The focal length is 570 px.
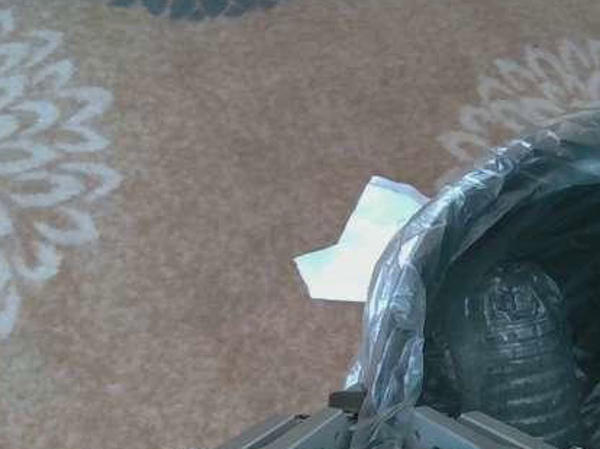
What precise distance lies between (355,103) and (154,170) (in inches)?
8.44

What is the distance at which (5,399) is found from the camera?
0.43 metres

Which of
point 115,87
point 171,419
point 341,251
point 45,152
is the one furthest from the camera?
point 115,87

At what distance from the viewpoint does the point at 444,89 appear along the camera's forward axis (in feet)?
2.04

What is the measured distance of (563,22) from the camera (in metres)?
0.69

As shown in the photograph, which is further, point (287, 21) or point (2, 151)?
point (287, 21)

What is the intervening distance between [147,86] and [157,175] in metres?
0.11

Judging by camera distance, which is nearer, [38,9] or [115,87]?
[115,87]

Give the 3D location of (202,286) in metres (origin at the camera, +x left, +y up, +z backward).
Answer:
(0.082, -0.053, -0.486)

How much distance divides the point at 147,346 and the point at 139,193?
5.76 inches

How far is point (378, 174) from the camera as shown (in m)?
0.56

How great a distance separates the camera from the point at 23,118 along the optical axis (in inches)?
22.18

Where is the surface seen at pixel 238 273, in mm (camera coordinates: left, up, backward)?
(52, -43, -495)

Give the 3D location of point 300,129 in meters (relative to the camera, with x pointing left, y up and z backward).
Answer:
(-0.002, 0.093, -0.578)

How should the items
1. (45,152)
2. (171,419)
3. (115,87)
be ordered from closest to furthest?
(171,419) < (45,152) < (115,87)

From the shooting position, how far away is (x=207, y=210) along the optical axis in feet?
1.72

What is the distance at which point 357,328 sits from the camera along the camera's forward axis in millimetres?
476

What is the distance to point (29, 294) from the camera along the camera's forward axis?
47.4cm

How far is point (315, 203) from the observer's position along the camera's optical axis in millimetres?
535

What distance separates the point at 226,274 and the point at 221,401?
10.9 centimetres

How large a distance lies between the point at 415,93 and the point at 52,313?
0.41 m

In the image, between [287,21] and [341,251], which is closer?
[341,251]

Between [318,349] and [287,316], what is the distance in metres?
0.04
